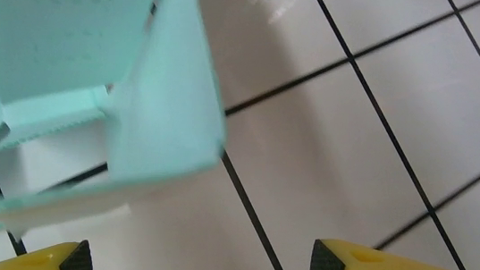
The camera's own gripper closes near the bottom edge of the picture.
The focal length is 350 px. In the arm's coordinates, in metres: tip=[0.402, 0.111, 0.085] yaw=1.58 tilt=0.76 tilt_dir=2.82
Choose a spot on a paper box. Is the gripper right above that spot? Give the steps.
Paper box: pixel (54, 22)
Spot straight below the gripper: (154, 246)
Error right in the image: about -0.039 m
Error up in the image: about 0.057 m
Image right, in the arm's axes = (cos(yaw), sin(yaw)) = (cos(1.58), sin(1.58)) = (-0.009, 1.000)
Image up, in the arm's axes = (-sin(yaw), cos(yaw)) = (-1.000, -0.009)
Move = error right * image right + error up * image up = -0.039 * (-0.009, 1.000) + 0.057 * (-1.000, -0.009) = (-0.057, -0.040) m
Goal = tip + move = (0.402, 0.111) + (-0.057, -0.040) = (0.345, 0.071) m
Distance to move = sqrt((-0.057)^2 + (-0.040)^2) = 0.070 m
Lined up (within 0.02 m)? 0.070 >= 0.02, so no
